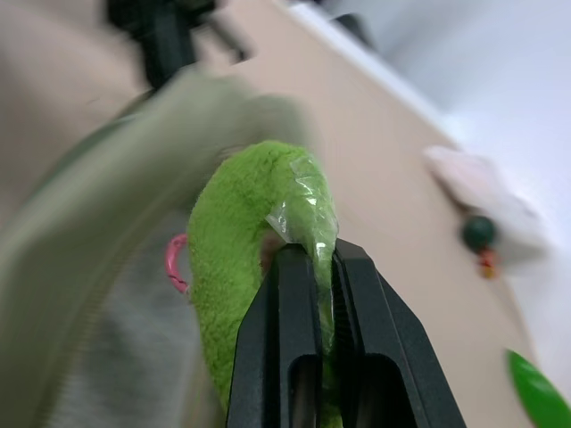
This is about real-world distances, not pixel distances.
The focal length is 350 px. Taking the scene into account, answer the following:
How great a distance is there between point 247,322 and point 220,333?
30 mm

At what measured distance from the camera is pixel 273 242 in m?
0.099

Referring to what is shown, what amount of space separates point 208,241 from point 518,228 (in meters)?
0.599

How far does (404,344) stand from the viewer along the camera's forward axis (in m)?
0.062

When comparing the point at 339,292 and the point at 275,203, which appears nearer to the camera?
the point at 339,292

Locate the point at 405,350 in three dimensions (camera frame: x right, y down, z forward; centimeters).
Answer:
(2.1, 2.4, 6.1)

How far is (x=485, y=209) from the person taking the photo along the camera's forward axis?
581 mm

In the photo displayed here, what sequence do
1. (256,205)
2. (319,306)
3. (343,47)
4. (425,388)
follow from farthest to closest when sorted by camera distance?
(343,47) > (256,205) > (319,306) > (425,388)

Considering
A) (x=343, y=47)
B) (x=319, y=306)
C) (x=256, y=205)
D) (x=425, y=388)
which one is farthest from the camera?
(x=343, y=47)

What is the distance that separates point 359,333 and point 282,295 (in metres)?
0.016

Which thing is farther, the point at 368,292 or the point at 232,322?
the point at 232,322

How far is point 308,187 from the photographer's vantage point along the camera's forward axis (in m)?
0.093

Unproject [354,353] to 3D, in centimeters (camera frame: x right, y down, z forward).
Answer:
(1.3, 2.4, 6.2)

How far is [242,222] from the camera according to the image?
0.100 m

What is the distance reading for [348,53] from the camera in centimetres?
77.2

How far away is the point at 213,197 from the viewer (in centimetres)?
10.6

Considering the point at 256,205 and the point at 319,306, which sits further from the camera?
the point at 256,205

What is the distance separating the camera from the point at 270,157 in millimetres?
101

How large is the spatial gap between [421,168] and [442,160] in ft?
0.161

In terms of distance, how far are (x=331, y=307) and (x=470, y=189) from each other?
0.617 metres

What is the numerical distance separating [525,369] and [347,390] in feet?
1.702

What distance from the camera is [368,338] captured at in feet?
0.201

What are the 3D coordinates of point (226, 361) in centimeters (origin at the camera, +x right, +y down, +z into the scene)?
(-1.4, 3.7, 8.8)
